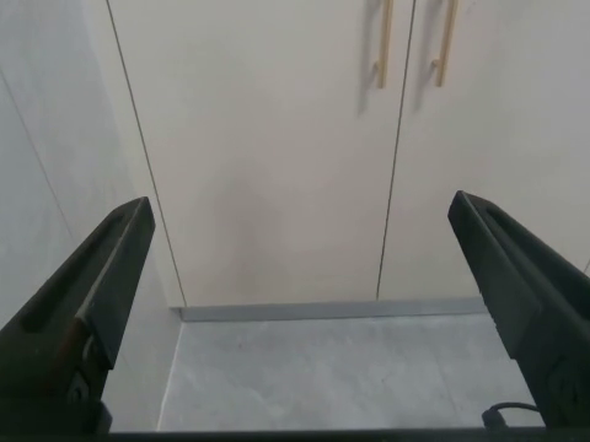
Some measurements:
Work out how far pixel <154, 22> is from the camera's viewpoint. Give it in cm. 49.2 cm
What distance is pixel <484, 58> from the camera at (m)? 0.543 m
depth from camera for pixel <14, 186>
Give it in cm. 37.3 cm
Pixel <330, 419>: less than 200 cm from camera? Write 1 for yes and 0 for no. 1
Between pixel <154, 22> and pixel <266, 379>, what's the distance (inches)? 24.5 in
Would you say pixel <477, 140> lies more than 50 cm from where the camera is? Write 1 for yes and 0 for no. 1
